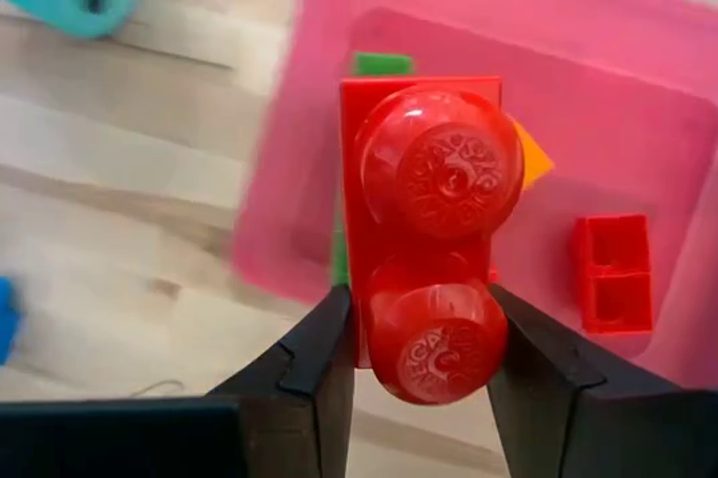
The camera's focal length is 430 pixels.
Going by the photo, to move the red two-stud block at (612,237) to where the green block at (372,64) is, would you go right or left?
left

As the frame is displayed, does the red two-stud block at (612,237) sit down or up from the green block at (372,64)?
down

